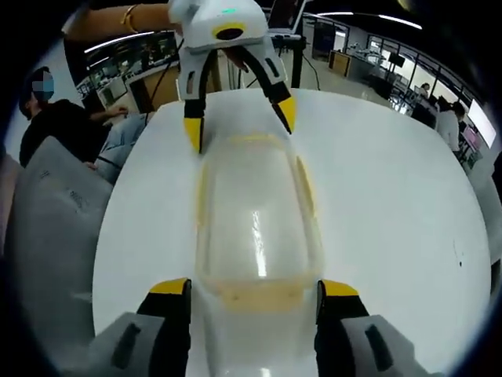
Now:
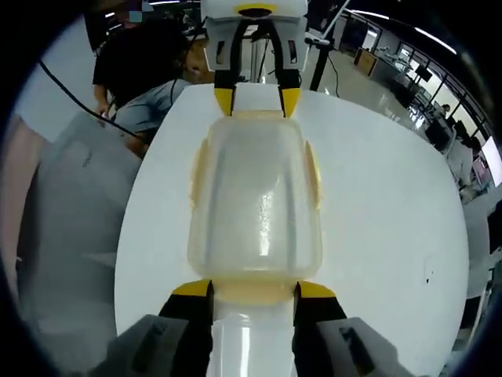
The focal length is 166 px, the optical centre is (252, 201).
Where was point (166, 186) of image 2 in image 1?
[137, 210]
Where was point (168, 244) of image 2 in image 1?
[141, 279]
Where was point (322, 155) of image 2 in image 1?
[316, 147]
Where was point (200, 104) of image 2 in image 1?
[173, 119]
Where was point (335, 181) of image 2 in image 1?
[337, 173]
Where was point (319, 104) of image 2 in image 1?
[301, 100]
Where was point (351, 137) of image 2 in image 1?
[343, 126]
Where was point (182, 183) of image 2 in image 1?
[153, 204]
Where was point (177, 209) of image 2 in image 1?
[148, 235]
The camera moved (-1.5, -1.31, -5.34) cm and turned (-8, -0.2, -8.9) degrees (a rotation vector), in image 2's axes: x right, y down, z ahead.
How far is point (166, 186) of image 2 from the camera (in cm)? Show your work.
Match in image 1: (137, 210)
Lens distortion: too large to triangulate
Depth by eye ~ 22.6 cm
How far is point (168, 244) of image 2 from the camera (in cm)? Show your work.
Match in image 1: (141, 279)
Lens distortion: too large to triangulate
Depth by eye ~ 19.2 cm
